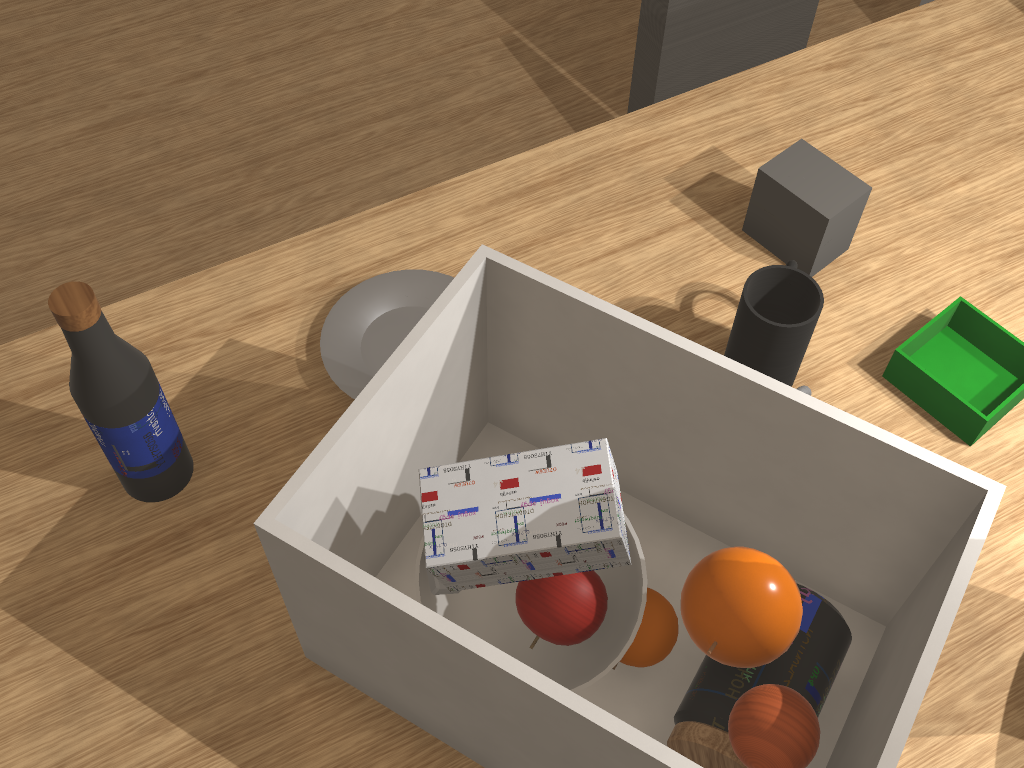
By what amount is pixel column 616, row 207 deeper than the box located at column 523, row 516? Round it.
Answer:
about 0.42 metres
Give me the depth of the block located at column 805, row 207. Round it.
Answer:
about 1.01 metres
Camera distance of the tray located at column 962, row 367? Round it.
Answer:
about 1.00 metres
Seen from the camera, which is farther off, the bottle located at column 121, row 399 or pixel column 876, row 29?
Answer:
pixel column 876, row 29
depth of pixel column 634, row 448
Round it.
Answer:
about 0.87 metres
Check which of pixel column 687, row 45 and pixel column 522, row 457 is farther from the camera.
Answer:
pixel column 687, row 45
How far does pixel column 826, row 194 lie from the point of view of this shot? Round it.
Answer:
about 1.01 metres
